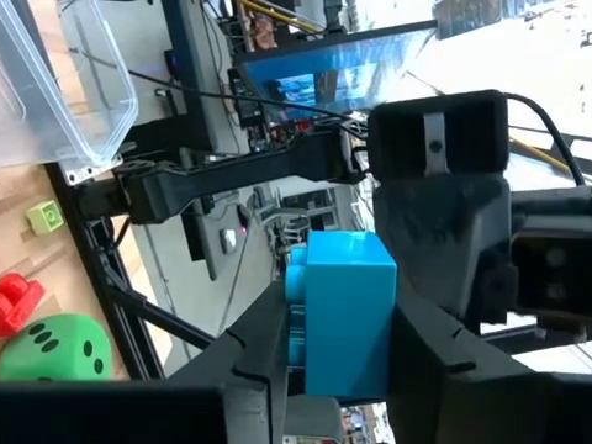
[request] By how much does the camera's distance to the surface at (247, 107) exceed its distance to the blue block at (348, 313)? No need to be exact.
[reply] Close to 113 centimeters.
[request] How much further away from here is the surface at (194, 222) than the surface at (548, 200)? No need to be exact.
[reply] by 76 centimeters
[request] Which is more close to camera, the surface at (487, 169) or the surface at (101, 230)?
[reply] The surface at (487, 169) is closer to the camera.
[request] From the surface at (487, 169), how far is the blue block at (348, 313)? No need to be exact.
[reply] Somewhere around 13 centimeters.
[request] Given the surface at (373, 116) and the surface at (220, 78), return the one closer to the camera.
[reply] Should be the surface at (373, 116).
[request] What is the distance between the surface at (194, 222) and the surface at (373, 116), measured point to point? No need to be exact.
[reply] Somewhere around 87 centimeters.
